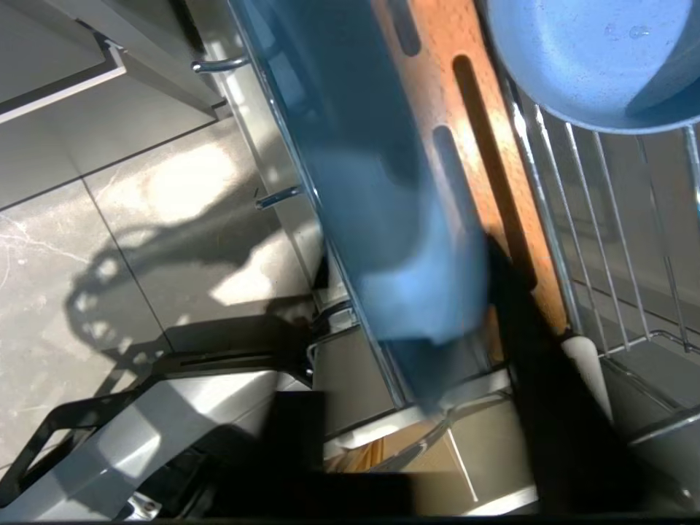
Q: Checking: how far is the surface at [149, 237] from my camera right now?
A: The range from the camera to the surface at [149, 237] is 76.1 cm.
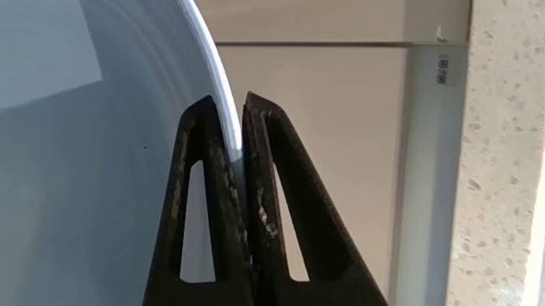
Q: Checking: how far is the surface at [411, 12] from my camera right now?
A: The range from the camera to the surface at [411, 12] is 31.2 cm.
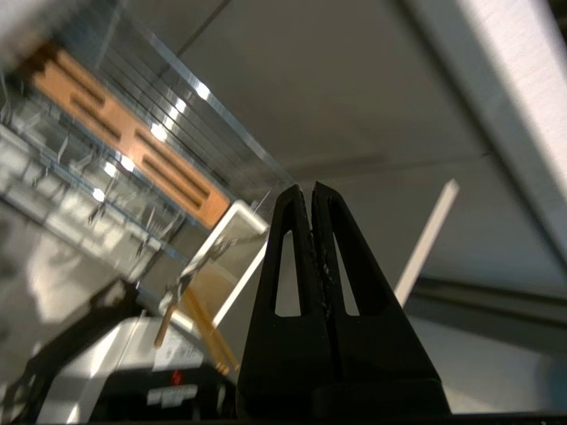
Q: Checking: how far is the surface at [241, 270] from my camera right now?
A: The range from the camera to the surface at [241, 270] is 48.9 cm.
